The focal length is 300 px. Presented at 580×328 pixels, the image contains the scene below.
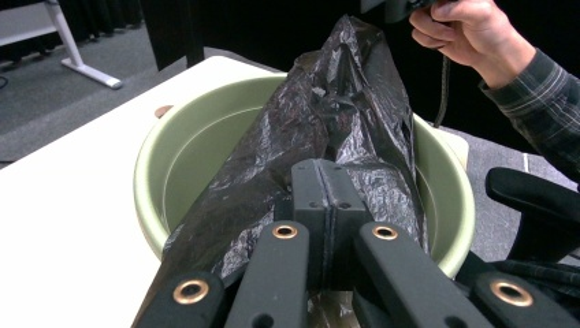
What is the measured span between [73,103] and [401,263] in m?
1.974

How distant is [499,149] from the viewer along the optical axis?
1581 mm

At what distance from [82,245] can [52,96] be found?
1.726 m

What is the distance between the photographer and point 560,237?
478 millimetres

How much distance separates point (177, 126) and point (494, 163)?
5.578 feet

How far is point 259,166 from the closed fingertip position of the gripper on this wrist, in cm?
4.4

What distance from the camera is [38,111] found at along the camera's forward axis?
59.92 inches

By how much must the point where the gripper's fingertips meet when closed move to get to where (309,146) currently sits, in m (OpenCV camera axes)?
(0.000, -0.015, 0.044)

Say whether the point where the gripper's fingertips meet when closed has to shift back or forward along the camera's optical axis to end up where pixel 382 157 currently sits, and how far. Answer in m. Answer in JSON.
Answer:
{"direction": "forward", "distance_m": 0.045}

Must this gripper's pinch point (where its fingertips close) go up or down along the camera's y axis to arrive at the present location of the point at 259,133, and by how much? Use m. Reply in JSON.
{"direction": "up", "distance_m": 0.024}

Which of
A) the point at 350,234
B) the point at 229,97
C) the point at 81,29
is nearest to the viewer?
the point at 350,234

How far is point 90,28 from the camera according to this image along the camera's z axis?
211.9 centimetres

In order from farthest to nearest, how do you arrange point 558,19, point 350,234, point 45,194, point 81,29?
point 81,29, point 558,19, point 45,194, point 350,234

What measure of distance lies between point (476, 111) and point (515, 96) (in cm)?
97.1

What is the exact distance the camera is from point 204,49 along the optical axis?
179.6cm

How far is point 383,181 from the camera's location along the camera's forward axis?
13.8cm

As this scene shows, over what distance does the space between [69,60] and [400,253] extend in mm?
2370

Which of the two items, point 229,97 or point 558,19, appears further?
point 558,19

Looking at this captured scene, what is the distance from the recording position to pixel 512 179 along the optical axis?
50.6cm

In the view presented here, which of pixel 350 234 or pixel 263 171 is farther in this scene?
pixel 263 171

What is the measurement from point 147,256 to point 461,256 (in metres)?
0.323

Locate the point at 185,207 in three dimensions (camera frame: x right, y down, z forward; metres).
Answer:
(-0.082, 0.035, 0.235)

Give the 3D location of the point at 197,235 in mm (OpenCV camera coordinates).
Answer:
(-32, 26, 104)

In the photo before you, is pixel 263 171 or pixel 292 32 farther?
pixel 292 32

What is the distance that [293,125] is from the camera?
0.171 m

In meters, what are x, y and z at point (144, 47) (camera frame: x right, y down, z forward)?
(-1.055, -0.851, 2.152)

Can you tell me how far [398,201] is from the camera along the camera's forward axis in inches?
5.05
